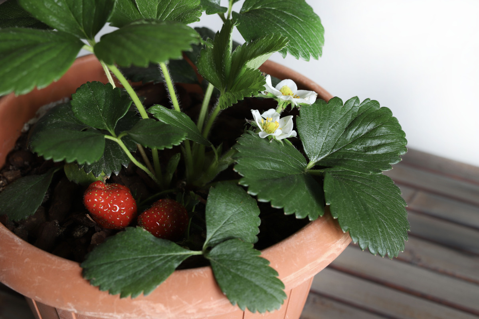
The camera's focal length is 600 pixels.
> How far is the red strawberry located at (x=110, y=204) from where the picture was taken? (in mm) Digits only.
315
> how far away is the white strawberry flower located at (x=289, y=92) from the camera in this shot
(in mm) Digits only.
351
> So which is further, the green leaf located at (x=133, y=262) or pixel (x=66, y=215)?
pixel (x=66, y=215)
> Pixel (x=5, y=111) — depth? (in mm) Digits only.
375
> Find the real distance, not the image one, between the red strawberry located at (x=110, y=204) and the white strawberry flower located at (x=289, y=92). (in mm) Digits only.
121
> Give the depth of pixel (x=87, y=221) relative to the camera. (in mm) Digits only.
337
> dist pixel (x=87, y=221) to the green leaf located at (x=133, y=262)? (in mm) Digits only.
69
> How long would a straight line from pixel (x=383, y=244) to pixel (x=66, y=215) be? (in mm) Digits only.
179
